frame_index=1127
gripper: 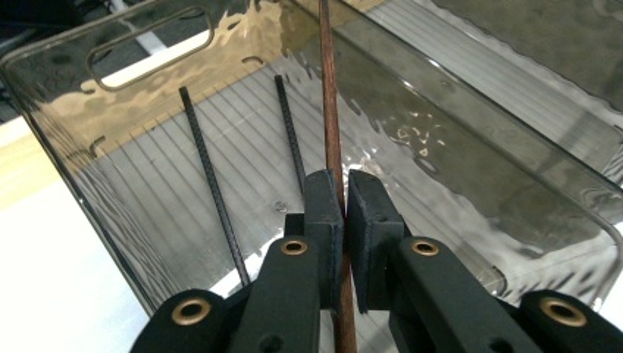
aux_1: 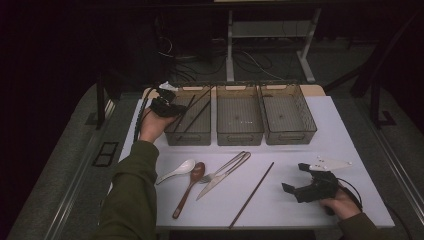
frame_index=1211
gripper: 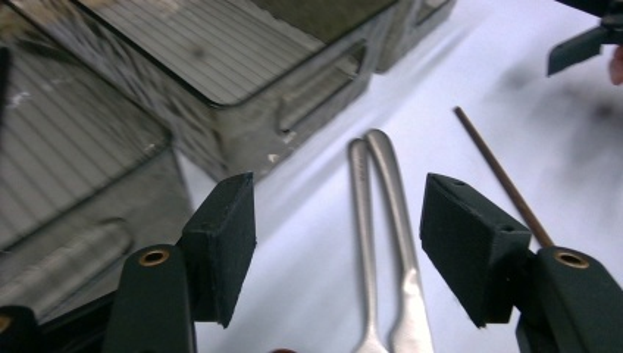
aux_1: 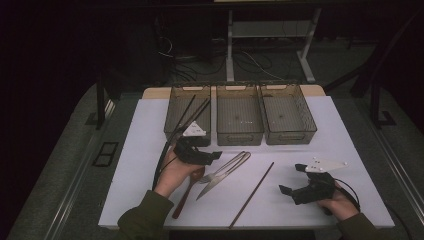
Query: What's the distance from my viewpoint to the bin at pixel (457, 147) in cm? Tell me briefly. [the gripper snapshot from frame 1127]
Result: Around 16.5cm.
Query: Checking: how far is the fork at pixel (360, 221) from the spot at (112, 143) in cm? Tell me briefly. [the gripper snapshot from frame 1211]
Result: 16.9cm or so.
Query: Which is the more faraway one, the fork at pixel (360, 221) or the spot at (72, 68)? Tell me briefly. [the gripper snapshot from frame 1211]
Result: The spot at (72, 68) sits farther back.
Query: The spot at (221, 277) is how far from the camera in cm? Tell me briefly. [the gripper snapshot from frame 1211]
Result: Roughly 7.0cm.
